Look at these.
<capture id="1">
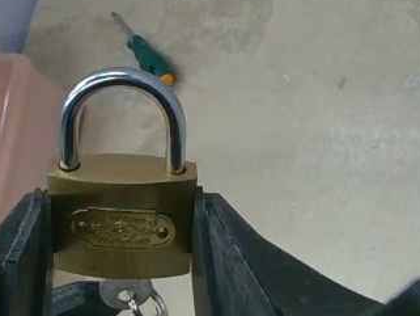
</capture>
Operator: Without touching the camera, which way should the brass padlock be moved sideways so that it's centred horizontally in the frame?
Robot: right
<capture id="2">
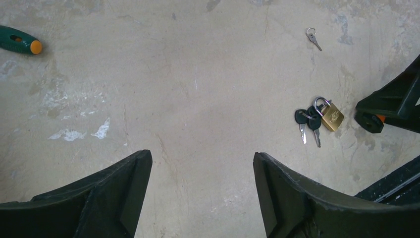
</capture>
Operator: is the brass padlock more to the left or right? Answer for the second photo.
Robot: right
